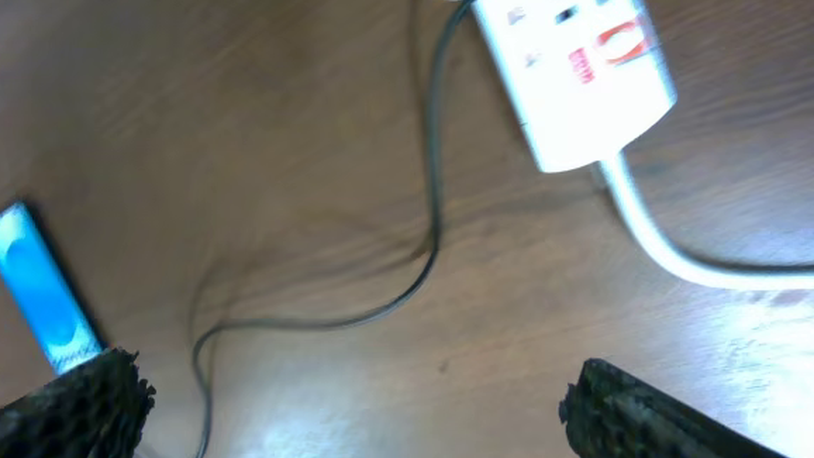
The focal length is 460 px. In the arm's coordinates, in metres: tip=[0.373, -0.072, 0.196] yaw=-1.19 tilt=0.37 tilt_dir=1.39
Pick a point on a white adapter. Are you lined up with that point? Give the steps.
White adapter: at (566, 26)
Spot straight below the gripper: (464, 194)
Error right in the image ≈ 0.047 m
Error up in the image ≈ 0.092 m
Image right, in the arm's axes = (cos(yaw), sin(yaw)) = (cos(-1.19), sin(-1.19)) = (0.372, -0.928)
Image up, in the arm's axes = (-sin(yaw), cos(yaw)) = (0.928, 0.372)
Move = error right × image right + error up × image up = 0.047 × (0.372, -0.928) + 0.092 × (0.928, 0.372) = (0.103, -0.009) m
Target = tip + move = (0.373, -0.072) + (0.103, -0.009) = (0.476, -0.081) m
Length of the move = √(0.103² + (-0.009)²) = 0.103 m
Lined up (within 0.02 m)? 0.103 ≥ 0.02, so no
